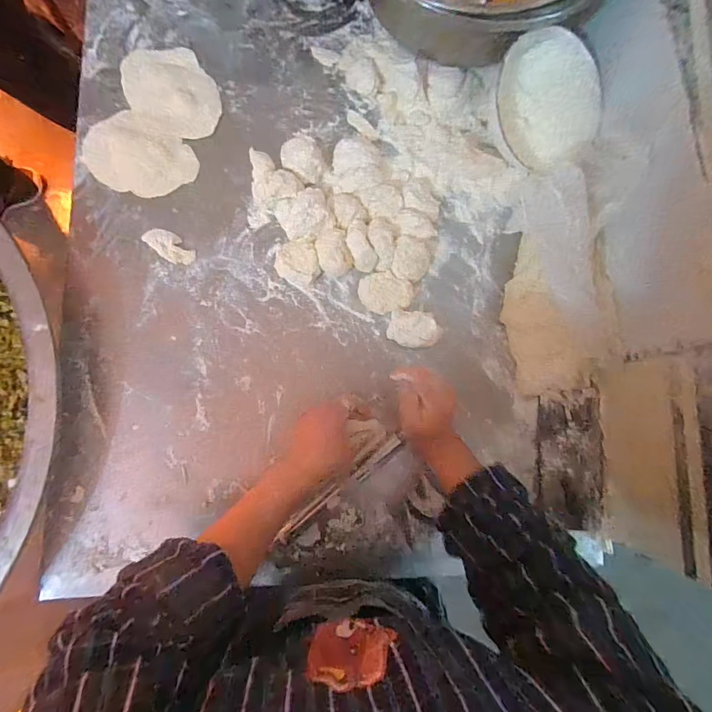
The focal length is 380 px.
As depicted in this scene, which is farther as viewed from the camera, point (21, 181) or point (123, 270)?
point (21, 181)

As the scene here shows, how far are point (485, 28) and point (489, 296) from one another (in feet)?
1.085

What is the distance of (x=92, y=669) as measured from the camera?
250 mm

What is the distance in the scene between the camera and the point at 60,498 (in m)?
0.462

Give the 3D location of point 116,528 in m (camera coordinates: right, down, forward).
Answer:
(-0.286, 0.206, 0.460)

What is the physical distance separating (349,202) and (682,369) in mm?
437

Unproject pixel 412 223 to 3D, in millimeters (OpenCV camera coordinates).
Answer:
(76, -180, 520)

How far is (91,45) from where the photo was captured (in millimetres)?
536

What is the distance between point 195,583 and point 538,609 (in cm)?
28.2

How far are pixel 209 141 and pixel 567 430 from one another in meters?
0.633

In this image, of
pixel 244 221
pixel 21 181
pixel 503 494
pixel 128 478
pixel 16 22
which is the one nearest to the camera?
pixel 503 494

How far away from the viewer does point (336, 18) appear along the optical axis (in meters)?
0.582

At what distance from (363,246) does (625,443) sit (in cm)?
46.3

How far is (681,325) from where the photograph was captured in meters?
0.427

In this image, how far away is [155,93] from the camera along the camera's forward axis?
1.722 feet

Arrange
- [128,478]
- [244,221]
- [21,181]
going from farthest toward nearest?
[21,181] → [244,221] → [128,478]

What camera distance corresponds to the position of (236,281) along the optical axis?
0.514 metres

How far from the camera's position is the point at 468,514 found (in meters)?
0.394

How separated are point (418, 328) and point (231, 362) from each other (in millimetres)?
250

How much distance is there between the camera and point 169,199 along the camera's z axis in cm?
51.6

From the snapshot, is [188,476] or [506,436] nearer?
[188,476]

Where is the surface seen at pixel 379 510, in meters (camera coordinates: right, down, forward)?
(0.031, 0.201, 0.499)

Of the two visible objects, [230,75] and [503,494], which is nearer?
[503,494]
